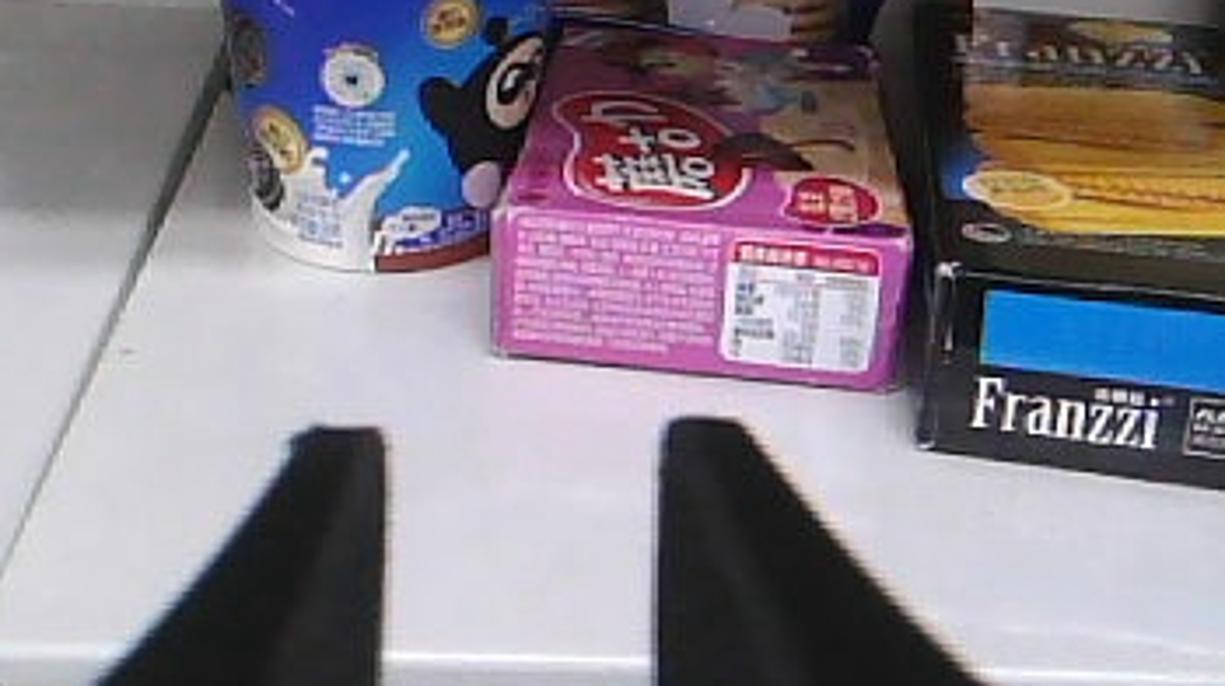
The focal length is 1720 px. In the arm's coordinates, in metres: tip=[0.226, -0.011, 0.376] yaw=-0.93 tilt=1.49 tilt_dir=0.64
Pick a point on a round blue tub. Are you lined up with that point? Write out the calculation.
Round blue tub: pixel (379, 1)
Where the gripper would land, going straight down: below the picture
Error right in the picture ~ -0.025 m
Error up in the picture ~ 0.252 m
Picture right, in the arm's axes = (cos(yaw), sin(yaw)) = (cos(-0.93), sin(-0.93)) = (0.598, -0.802)
Picture up, in the arm's axes = (-sin(yaw), cos(yaw)) = (0.802, 0.598)
Move = error right * picture right + error up * picture up = -0.025 * (0.598, -0.802) + 0.252 * (0.802, 0.598) = (0.187, 0.171) m
Goal = tip + move = (0.226, -0.011) + (0.187, 0.171) = (0.413, 0.160) m
Distance to move = sqrt(0.187**2 + 0.171**2) = 0.253 m
Lined up (within 0.02 m)? 0.253 >= 0.02, so no
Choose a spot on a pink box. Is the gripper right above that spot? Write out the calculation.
Pink box: pixel (705, 208)
Where the gripper would land, going straight down: below the picture
Error right in the picture ~ 0.046 m
Error up in the picture ~ 0.222 m
Picture right, in the arm's axes = (cos(yaw), sin(yaw)) = (cos(-0.93), sin(-0.93)) = (0.598, -0.802)
Picture up, in the arm's axes = (-sin(yaw), cos(yaw)) = (0.802, 0.598)
Move = error right * picture right + error up * picture up = 0.046 * (0.598, -0.802) + 0.222 * (0.802, 0.598) = (0.206, 0.096) m
Goal = tip + move = (0.226, -0.011) + (0.206, 0.096) = (0.432, 0.085) m
Distance to move = sqrt(0.206**2 + 0.096**2) = 0.227 m
Lined up (within 0.02 m)? 0.227 >= 0.02, so no
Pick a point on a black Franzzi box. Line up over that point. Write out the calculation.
Black Franzzi box: pixel (1170, 295)
Where the gripper would land, going straight down: below the picture
Error right in the picture ~ 0.125 m
Error up in the picture ~ 0.175 m
Picture right, in the arm's axes = (cos(yaw), sin(yaw)) = (cos(-0.93), sin(-0.93)) = (0.598, -0.802)
Picture up, in the arm's axes = (-sin(yaw), cos(yaw)) = (0.802, 0.598)
Move = error right * picture right + error up * picture up = 0.125 * (0.598, -0.802) + 0.175 * (0.802, 0.598) = (0.215, 0.004) m
Goal = tip + move = (0.226, -0.011) + (0.215, 0.004) = (0.441, -0.007) m
Distance to move = sqrt(0.215**2 + 0.004**2) = 0.215 m
Lined up before the move (within 0.02 m)? 0.215 >= 0.02, so no
